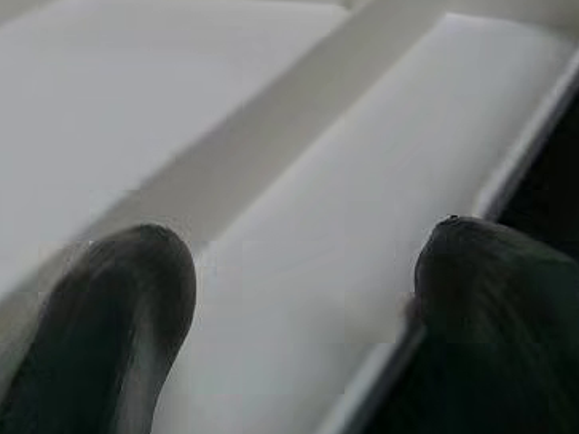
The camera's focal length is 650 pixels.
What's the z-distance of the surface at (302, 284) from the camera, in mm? Around 145mm.
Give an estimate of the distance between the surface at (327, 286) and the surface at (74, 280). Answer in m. Looks like 0.078m.
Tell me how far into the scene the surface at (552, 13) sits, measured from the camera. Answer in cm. The camera is 22.4cm from the surface at (552, 13).
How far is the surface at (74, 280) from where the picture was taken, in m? It's roughly 0.075m from the lens.
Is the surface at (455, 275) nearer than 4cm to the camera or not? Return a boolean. False
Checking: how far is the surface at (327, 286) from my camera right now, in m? Depth: 0.145m.
